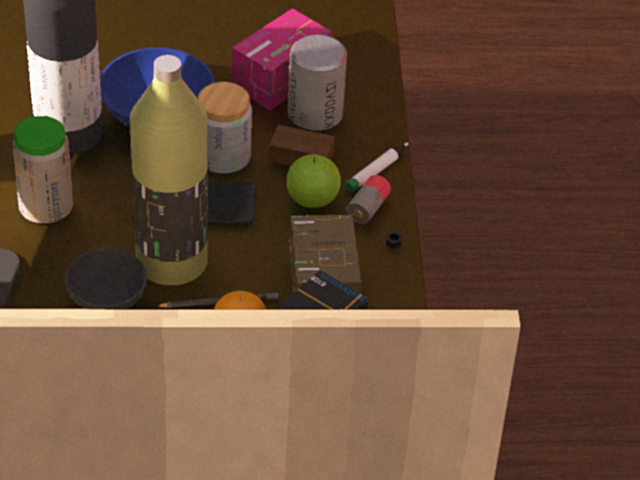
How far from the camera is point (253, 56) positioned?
8.017ft

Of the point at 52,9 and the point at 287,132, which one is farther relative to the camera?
the point at 287,132

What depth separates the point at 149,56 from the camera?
248.1 cm

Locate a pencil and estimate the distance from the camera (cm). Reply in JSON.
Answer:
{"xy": [211, 301], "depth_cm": 220.8}

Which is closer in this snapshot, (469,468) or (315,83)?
(469,468)

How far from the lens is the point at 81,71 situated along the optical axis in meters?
2.31

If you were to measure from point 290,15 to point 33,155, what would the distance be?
0.47 m

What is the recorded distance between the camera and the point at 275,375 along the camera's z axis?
64.24 inches

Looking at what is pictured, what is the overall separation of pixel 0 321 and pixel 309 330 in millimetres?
266

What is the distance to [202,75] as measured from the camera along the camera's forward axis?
2.46m

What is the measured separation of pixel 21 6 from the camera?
261.2 centimetres

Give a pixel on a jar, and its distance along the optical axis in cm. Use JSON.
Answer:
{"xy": [227, 126], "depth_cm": 231.8}

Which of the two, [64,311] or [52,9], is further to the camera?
[52,9]

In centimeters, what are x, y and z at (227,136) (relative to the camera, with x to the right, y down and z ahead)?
(-11.7, -13.1, 232.8)

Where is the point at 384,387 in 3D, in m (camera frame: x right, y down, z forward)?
(0.058, 0.133, 1.649)

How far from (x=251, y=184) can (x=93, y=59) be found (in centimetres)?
25.6

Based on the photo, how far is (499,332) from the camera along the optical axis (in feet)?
5.26

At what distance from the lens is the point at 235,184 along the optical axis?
2.35 meters

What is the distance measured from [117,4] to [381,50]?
38.6 centimetres
